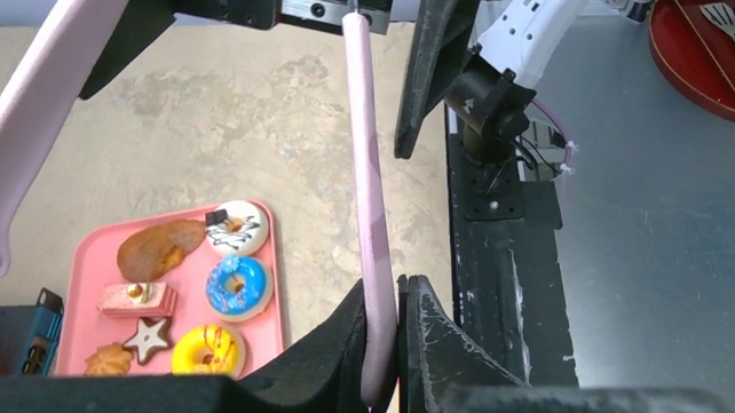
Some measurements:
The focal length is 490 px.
Is the white doughnut near (232, 239) less than 7 cm in width?
1) Yes
2) No
1
Does the pink tray near (91, 331) have to move left or right to be centred horizontally in the picture?
1) left
2) right
2
Horizontally in the image, is the pink tray near (91, 331) on the left or the right of the white doughnut near (232, 239)?
1) right
2) left
2
Direction in the image for moving the white doughnut near (232, 239) to the pink tray near (91, 331)? Choose up or down.
1) up
2) down
2
